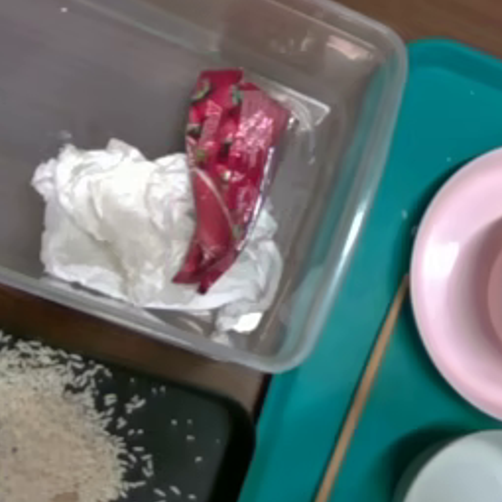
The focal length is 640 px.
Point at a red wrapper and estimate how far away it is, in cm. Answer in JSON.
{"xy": [237, 119], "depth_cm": 36.9}
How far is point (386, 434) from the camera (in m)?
0.410
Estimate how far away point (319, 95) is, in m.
0.414
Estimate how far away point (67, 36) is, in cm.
39.2
